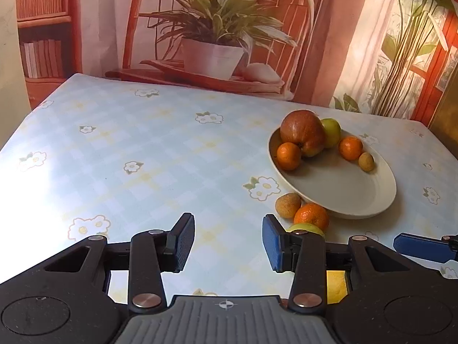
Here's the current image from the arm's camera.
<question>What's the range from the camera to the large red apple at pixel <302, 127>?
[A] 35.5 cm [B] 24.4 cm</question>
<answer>A</answer>
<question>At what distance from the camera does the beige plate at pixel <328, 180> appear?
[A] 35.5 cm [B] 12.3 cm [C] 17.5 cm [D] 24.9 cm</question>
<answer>A</answer>
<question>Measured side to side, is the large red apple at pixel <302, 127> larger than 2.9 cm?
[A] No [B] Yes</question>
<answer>B</answer>
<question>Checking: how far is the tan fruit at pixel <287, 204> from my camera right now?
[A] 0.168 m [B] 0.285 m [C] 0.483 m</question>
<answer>B</answer>
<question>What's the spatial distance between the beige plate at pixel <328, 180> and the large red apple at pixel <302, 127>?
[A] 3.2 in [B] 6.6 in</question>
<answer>A</answer>
